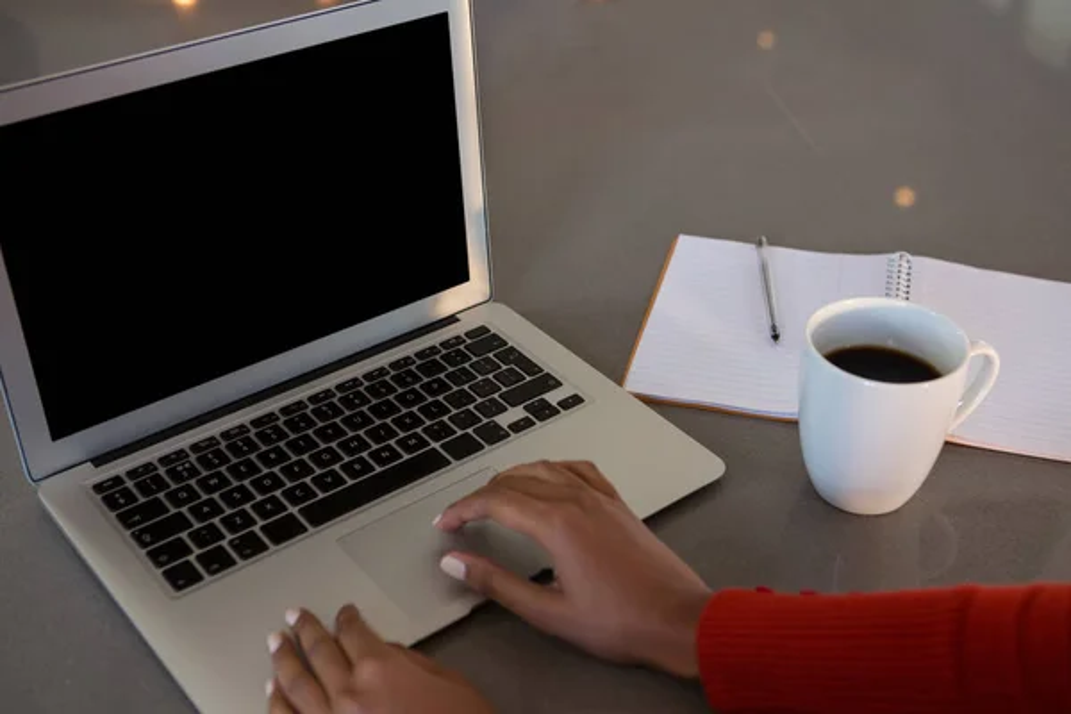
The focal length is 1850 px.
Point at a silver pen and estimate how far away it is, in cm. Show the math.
Location: (768, 290)
Edge pixels: (759, 236), (775, 341)
Apparent size = sqrt((775 - 759)^2 + (341 - 236)^2) = 106 px
True size: about 7.0 cm
Distance from the camera = focal length * true size / apparent size = 1850 * 7.0 / 106 = 122.2 cm
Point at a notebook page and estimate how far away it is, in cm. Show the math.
Location: (736, 323)
Edge pixels: (625, 384), (884, 256)
Apparent size = sqrt((884 - 625)^2 + (384 - 256)^2) = 289 px
True size: about 18.5 cm
Distance from the camera = focal length * true size / apparent size = 1850 * 18.5 / 289 = 118.4 cm
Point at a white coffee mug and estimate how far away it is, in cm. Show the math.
Location: (882, 415)
Edge pixels: (838, 507), (925, 307)
Apparent size = sqrt((925 - 838)^2 + (507 - 307)^2) = 218 px
True size: about 12.1 cm
Distance from the camera = focal length * true size / apparent size = 1850 * 12.1 / 218 = 102.7 cm
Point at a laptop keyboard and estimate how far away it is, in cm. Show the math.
Location: (327, 456)
Edge pixels: (131, 534), (541, 370)
Apparent size = sqrt((541 - 131)^2 + (534 - 370)^2) = 442 px
True size: about 25.4 cm
Distance from the camera = focal length * true size / apparent size = 1850 * 25.4 / 442 = 106.3 cm
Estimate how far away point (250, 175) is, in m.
1.070
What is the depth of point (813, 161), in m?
1.395
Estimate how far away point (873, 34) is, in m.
1.579
